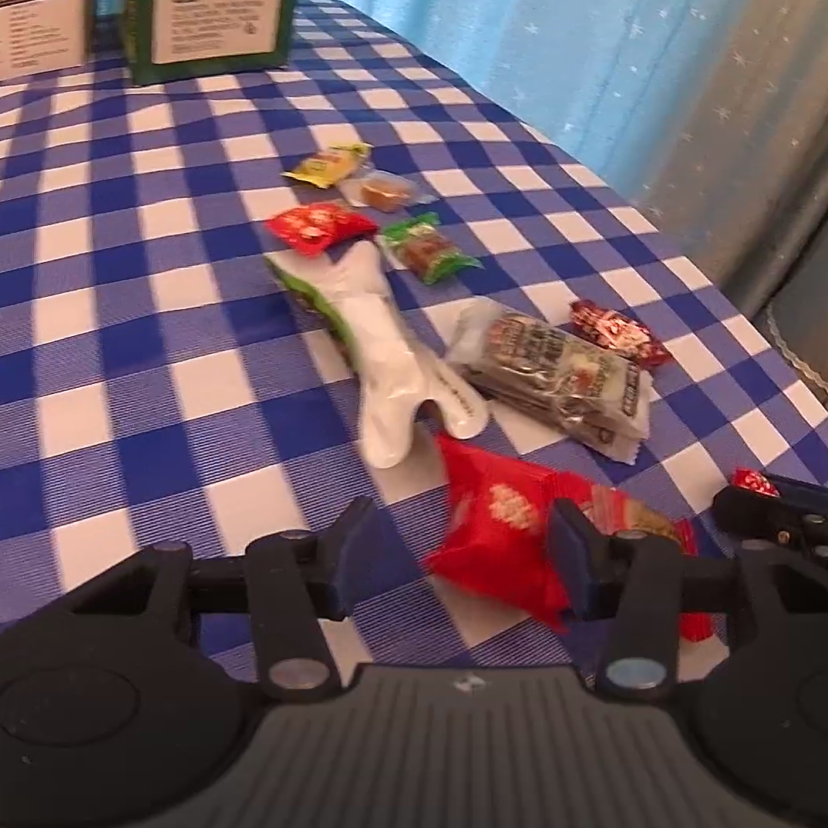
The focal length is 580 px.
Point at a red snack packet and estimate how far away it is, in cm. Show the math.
Position in the image: (605, 328)
Endpoints: (570, 309), (671, 358)
Apparent size = sqrt((671 - 570)^2 + (358 - 309)^2) = 112 px
True size: about 5.4 cm
Depth = focal length * true size / apparent size = 580 * 5.4 / 112 = 28.0 cm
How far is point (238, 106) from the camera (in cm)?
33.1
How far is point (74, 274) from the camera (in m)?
0.212
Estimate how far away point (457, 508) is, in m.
0.171
